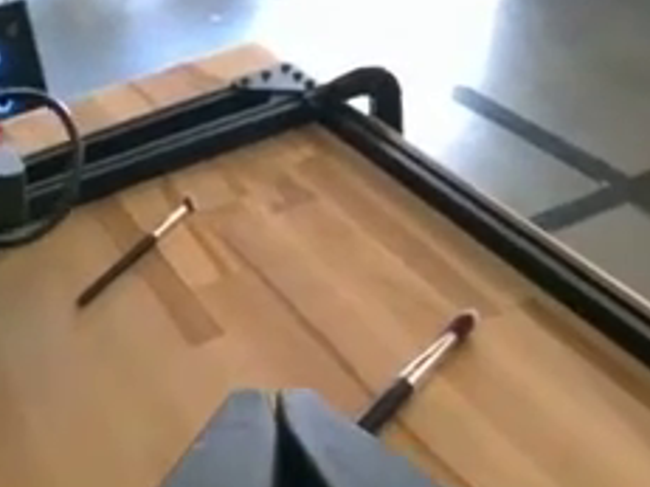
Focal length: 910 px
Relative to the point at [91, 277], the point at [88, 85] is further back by 2.24 meters.
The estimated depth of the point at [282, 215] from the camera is 0.68 meters.
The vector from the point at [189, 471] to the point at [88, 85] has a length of 2.93 meters.
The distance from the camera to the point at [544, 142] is 2.40 meters.
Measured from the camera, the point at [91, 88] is 2.87 meters away.
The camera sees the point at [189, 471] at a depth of 0.08 meters.
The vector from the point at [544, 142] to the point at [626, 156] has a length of 0.19 meters.
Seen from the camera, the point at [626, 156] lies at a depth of 2.32 meters.
